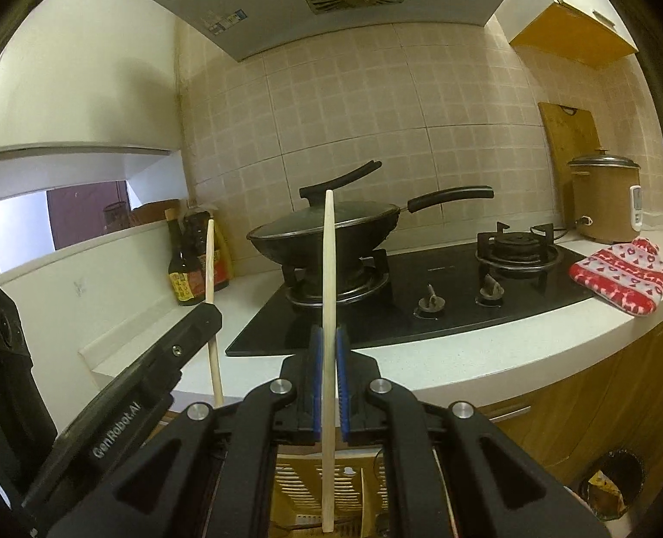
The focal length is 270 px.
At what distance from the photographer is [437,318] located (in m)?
0.347

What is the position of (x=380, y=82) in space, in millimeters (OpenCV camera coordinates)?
(151, -573, 658)

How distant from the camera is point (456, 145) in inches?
26.93

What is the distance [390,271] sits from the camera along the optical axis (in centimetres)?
59.4

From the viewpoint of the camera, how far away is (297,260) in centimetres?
47.3

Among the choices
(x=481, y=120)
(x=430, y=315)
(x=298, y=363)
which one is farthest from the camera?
(x=481, y=120)

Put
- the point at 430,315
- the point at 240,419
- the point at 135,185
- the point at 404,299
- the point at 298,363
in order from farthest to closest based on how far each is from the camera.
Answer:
1. the point at 135,185
2. the point at 404,299
3. the point at 430,315
4. the point at 298,363
5. the point at 240,419

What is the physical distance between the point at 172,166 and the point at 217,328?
920 millimetres

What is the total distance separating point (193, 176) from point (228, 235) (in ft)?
0.869

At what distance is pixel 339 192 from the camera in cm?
77.8

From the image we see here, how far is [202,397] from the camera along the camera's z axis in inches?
11.24

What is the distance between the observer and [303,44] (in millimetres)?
639

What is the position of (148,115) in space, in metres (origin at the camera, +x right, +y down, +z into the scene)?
(-0.586, -0.495, 0.592)

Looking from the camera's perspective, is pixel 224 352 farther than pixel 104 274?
No

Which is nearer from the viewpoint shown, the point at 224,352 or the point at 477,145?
the point at 224,352

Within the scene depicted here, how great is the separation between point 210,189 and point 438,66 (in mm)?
868

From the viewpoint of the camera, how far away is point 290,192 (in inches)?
31.29

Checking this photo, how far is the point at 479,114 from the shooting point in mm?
637

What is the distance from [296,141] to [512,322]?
74.1 cm

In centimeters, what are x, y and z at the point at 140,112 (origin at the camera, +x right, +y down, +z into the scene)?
(-59.2, -49.2, 55.2)

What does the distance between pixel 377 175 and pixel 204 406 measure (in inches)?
30.52

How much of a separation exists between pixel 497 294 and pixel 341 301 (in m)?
0.265
